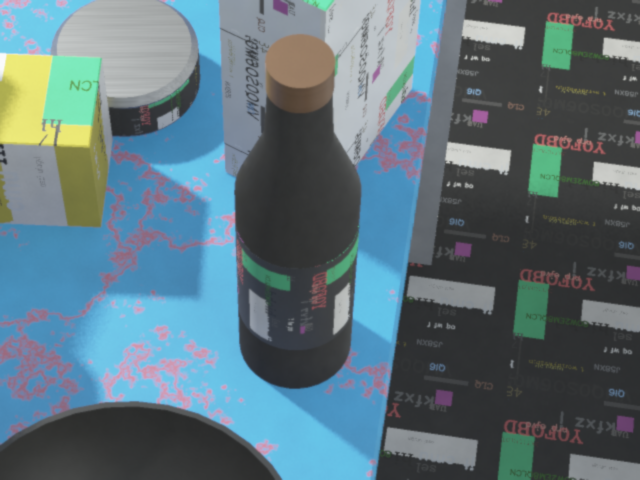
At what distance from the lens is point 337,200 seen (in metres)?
0.804

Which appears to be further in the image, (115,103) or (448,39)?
(448,39)

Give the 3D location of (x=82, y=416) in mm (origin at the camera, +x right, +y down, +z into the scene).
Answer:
(-117, 87, 864)

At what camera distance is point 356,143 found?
3.234 feet

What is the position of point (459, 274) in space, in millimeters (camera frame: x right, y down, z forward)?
(164, 41, 2069)

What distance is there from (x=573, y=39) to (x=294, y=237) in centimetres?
153.1

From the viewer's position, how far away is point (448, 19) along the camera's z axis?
1.719m

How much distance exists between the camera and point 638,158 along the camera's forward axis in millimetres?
2171

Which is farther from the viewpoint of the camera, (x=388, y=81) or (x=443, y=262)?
(x=443, y=262)

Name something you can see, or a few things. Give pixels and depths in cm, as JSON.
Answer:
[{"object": "can", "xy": [136, 60], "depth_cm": 100.1}]

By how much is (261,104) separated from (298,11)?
8.9cm

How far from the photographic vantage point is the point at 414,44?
1.002m

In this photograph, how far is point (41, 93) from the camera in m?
0.935

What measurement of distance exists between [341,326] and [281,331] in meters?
0.034

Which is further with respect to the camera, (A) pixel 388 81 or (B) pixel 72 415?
(A) pixel 388 81

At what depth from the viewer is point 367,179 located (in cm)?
100.1

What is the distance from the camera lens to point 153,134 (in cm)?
101.6

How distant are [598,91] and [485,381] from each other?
1.496 feet
